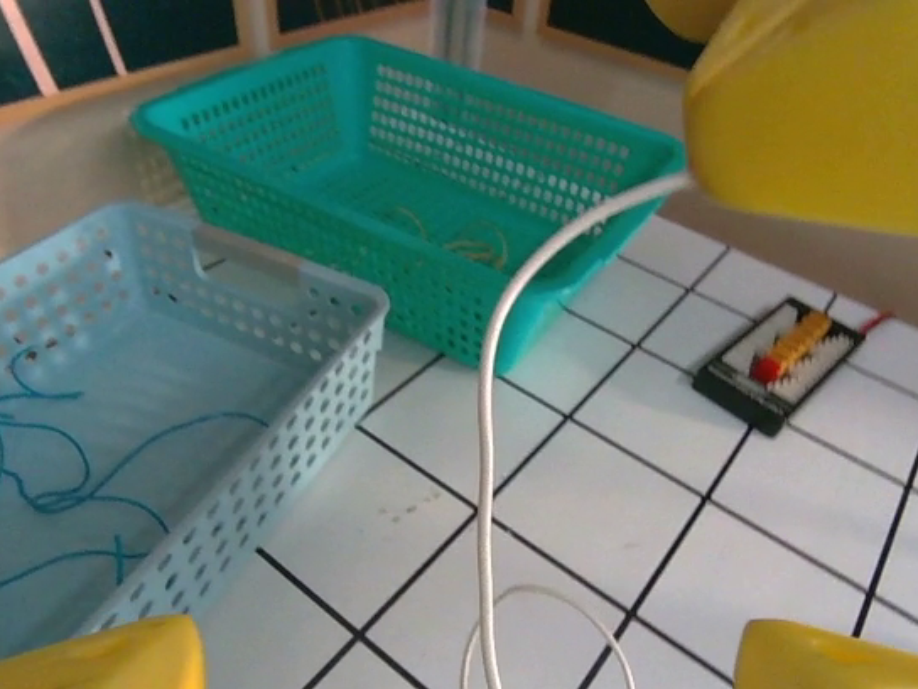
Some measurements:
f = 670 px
For the part of the pale blue perforated basket @ (108, 311) to be kept by the crop, which half of the frame should be trimmed off, right or left?

right

To get the pale blue perforated basket @ (108, 311) out of the picture by the longest sideways route, do I slide it left or right?

right

